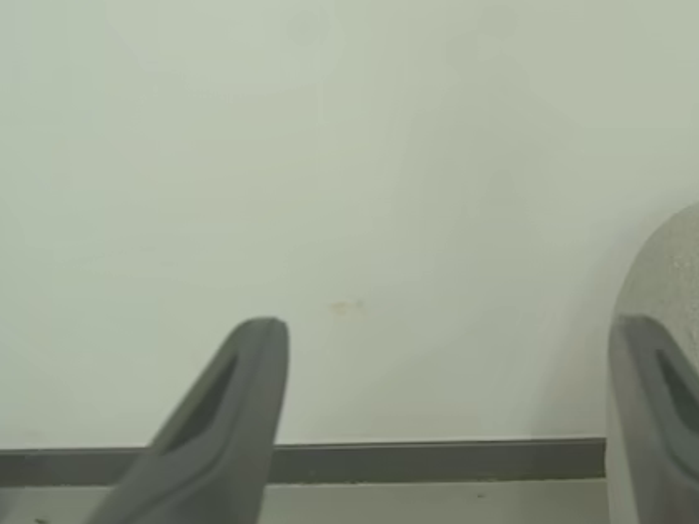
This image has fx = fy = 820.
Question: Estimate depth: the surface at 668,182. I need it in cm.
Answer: ~59.5 cm

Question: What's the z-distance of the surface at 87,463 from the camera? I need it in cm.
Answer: ~89.4 cm

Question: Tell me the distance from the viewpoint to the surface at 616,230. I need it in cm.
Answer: ~62.4 cm

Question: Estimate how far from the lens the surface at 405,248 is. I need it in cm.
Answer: ~68.1 cm

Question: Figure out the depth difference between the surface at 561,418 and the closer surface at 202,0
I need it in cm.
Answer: ~9.7 cm

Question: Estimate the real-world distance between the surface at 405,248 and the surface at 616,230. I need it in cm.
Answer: ~17.3 cm

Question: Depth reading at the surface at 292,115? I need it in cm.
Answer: ~65.2 cm

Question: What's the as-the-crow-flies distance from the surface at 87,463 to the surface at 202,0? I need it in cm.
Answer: ~50.8 cm

